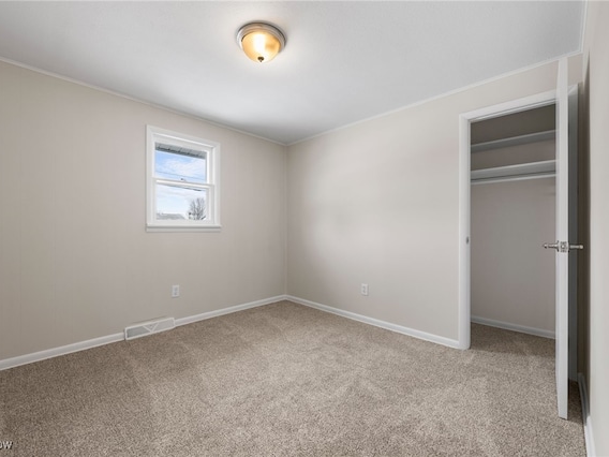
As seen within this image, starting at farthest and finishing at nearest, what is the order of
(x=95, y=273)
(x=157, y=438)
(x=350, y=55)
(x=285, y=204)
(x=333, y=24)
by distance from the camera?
(x=285, y=204), (x=95, y=273), (x=350, y=55), (x=333, y=24), (x=157, y=438)

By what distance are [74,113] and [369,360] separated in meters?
3.34

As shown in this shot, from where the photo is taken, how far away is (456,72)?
248cm

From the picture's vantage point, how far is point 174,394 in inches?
75.1

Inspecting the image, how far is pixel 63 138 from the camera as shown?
249cm

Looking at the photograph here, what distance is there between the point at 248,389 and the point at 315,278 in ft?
7.14

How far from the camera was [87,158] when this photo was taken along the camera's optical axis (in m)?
2.62

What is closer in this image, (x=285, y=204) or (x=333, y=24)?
(x=333, y=24)

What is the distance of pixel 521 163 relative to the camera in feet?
10.8

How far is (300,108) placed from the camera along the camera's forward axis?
319cm

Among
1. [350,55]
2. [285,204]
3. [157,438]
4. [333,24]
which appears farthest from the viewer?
[285,204]

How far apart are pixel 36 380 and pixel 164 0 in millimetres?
2664

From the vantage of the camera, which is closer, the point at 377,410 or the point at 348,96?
the point at 377,410

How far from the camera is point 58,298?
2.47 meters

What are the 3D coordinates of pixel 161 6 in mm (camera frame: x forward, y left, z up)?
(1707, 847, 1307)

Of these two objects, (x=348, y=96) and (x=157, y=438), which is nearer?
(x=157, y=438)

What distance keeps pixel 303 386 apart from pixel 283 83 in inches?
97.4

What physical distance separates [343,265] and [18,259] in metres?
3.13

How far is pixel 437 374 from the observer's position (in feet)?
7.30

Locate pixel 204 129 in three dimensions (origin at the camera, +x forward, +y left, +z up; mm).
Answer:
(3495, 1210, 1193)

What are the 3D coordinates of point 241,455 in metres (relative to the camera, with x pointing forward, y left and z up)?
(1.41, 0.31, -1.10)

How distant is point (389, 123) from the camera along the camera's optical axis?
10.7 ft

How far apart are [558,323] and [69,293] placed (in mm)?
3605
